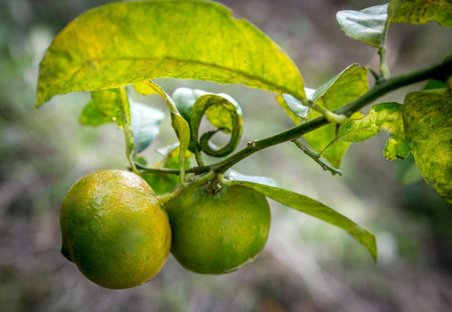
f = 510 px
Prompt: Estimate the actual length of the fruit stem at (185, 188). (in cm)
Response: 3.0 cm

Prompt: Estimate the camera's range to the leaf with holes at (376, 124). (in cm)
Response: 23.3 cm

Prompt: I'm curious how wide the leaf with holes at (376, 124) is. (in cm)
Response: 2.5 cm

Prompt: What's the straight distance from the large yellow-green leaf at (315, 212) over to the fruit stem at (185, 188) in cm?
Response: 6.4 cm

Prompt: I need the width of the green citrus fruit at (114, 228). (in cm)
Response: 5.5 cm

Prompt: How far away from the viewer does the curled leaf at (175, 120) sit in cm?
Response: 25.6 cm

